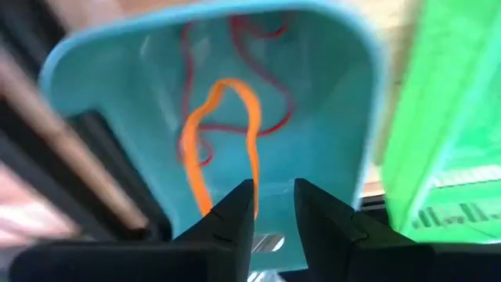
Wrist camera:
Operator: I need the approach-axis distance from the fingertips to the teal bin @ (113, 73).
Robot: 0.7 centimeters
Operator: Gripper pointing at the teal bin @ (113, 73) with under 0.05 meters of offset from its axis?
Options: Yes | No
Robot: No
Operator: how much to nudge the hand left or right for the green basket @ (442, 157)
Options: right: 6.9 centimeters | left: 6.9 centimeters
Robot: right: 6.9 centimeters
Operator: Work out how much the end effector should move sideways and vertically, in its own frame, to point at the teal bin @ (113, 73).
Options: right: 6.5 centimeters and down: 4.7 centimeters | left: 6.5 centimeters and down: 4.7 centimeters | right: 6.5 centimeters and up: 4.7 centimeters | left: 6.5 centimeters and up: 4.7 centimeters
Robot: left: 6.5 centimeters and up: 4.7 centimeters
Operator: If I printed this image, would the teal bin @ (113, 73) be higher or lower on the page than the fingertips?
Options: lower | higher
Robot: higher
